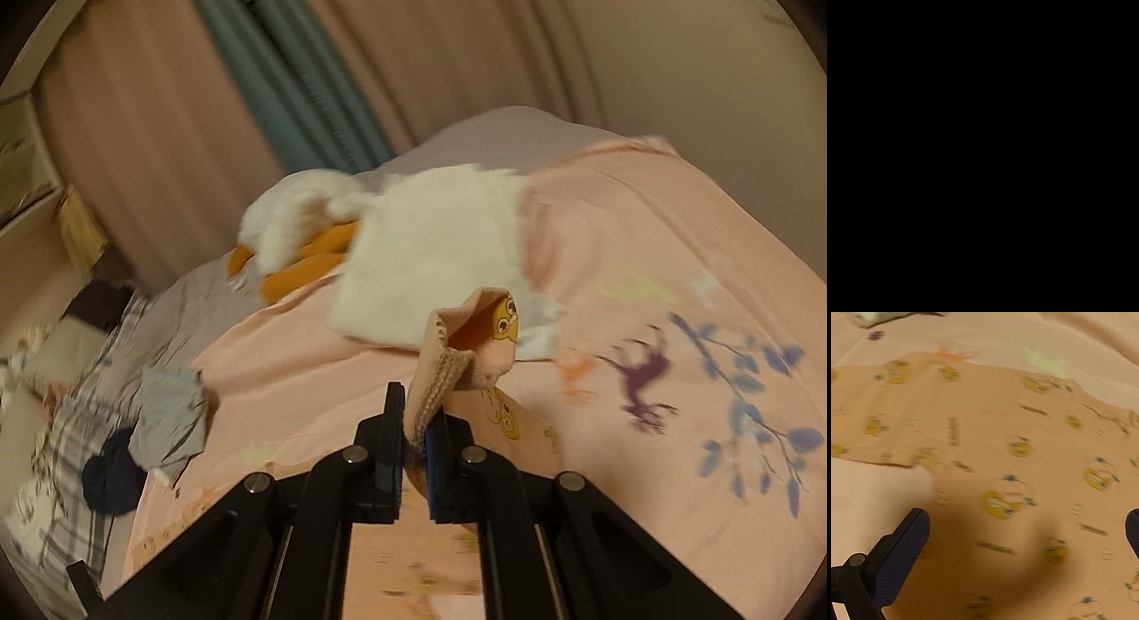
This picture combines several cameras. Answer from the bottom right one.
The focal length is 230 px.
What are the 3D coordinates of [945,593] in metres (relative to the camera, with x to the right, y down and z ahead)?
(-0.037, 0.104, 0.171)

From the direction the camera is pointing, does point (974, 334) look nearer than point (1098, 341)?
Yes

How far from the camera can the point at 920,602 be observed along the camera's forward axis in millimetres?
164

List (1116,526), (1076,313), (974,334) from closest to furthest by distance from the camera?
(1116,526) < (974,334) < (1076,313)

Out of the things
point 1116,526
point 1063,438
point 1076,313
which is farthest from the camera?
point 1076,313

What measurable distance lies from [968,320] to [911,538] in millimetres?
356

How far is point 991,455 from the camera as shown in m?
0.236

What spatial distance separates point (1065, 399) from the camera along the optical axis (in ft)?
0.933

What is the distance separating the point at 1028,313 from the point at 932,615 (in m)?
0.477

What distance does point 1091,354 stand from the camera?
0.343m

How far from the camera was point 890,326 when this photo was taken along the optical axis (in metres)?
0.298

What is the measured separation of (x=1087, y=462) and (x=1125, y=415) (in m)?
0.123

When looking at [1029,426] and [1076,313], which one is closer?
[1029,426]

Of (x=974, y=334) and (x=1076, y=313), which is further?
(x=1076, y=313)

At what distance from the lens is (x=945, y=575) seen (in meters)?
0.177

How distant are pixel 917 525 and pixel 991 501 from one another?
0.117 meters

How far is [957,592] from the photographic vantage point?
0.173 metres

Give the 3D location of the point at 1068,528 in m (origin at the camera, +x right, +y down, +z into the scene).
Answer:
(0.079, 0.062, 0.210)

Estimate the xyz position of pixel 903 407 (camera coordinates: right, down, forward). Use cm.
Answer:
(-9.3, -6.2, 24.3)

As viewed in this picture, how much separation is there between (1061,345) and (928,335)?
21.7 centimetres

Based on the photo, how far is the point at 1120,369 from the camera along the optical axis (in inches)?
13.47

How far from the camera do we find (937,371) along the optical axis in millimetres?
273
